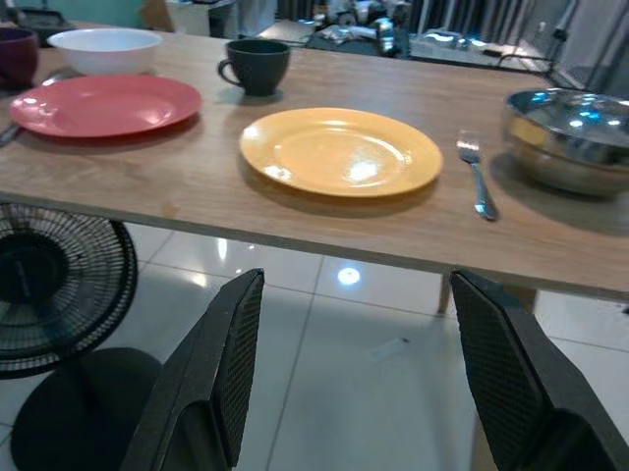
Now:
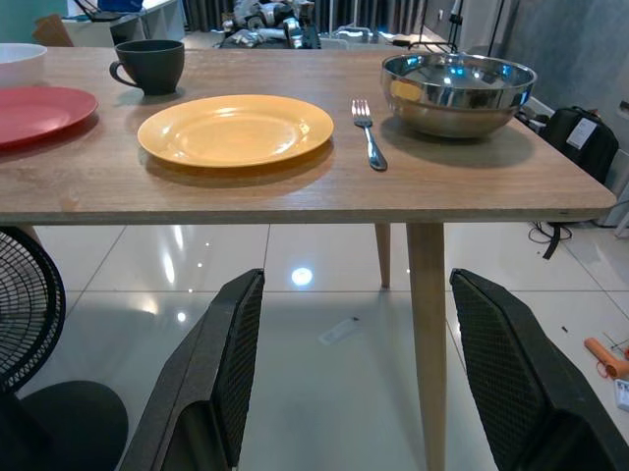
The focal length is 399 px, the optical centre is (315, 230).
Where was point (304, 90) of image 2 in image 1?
[405, 110]
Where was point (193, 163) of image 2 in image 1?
[294, 184]
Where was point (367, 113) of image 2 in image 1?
[475, 146]
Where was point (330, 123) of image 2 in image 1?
[439, 157]
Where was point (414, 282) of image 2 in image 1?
hidden
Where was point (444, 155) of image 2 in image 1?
[564, 212]
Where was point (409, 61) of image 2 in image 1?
[536, 96]
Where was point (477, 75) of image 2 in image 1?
[614, 122]
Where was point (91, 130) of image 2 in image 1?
[193, 128]
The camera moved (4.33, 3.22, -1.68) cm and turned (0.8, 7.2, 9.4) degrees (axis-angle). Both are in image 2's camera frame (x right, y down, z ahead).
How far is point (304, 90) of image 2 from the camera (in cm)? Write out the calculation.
Match in image 1: (405, 110)
Lens distortion: small
Without the rotation = (405, 110) rotated by (-0.8, -7.2, -9.4) degrees = (334, 109)
Disparity in x = 334 − 304 = 30 px
Pixels from centre = 334 − 315 = 19 px
Depth = (focal length × move right − pixels from centre × move ahead) ÷ disparity = (399 × 4.33 − 19 × (-1.68)) ÷ 30 = (1727.67 − (-31.92)) ÷ 30 = 1759.59 ÷ 30 = 58.7 cm
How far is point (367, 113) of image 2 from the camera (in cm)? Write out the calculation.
Match in image 1: (475, 146)
Lens distortion: small
Without the rotation = (475, 146) rotated by (-0.8, -7.2, -9.4) degrees = (405, 135)
Disparity in x = 405 − 367 = 38 px
Pixels from centre = 405 − 315 = 90 px
Depth = (focal length × move right − pixels from centre × move ahead) ÷ disparity = (399 × 4.33 − 90 × (-1.68)) ÷ 38 = (1727.67 − (-151.2)) ÷ 38 = 1878.87 ÷ 38 = 49.4 cm
